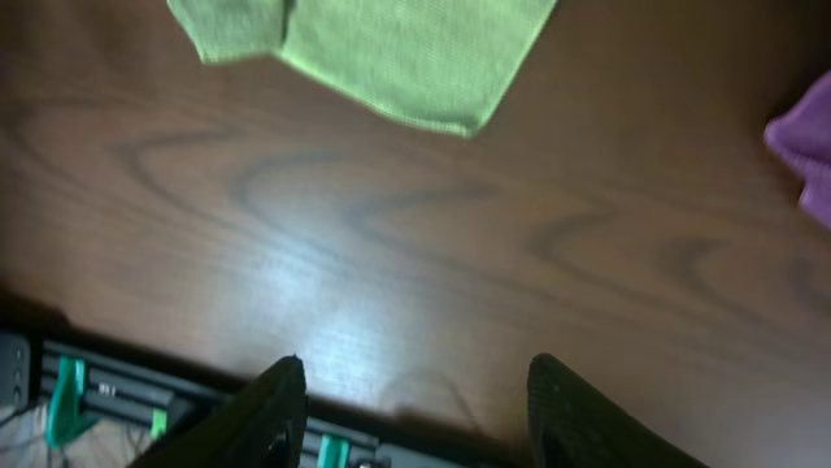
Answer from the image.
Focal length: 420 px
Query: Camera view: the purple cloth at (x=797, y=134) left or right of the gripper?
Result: From what I can see, right.
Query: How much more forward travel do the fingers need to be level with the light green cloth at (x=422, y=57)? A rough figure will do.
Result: 24 centimetres ahead.
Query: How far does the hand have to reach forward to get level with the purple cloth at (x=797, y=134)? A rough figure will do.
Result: 18 centimetres more.
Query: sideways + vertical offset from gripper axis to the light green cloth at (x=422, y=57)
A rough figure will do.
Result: I'd say 1 centimetre to the right and 6 centimetres up.
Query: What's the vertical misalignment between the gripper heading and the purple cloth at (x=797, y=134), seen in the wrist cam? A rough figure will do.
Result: Move 2 centimetres up.
